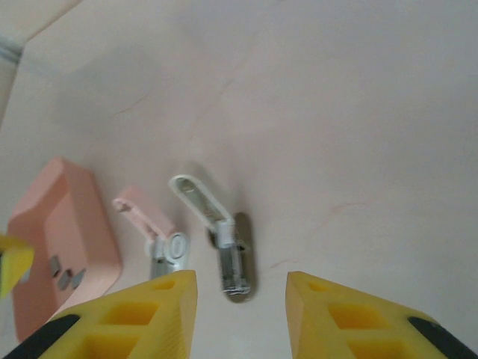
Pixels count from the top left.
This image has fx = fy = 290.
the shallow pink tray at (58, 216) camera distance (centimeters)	39.5
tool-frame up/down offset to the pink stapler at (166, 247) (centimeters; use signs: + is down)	8.8
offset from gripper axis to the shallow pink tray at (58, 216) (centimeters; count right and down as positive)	[-24.7, 15.0]
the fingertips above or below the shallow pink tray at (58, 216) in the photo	below
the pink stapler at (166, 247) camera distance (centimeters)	24.4
